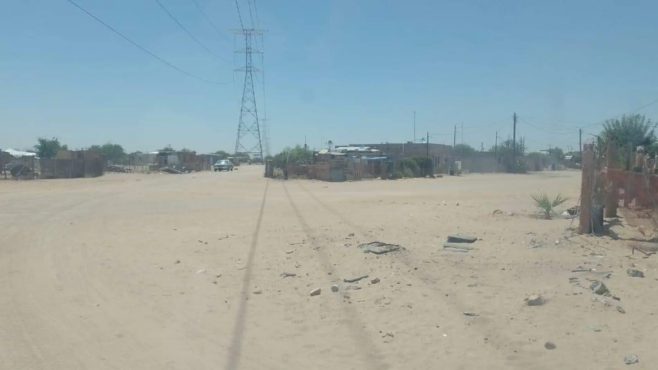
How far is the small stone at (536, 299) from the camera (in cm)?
810.9
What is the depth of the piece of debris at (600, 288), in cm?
847.7
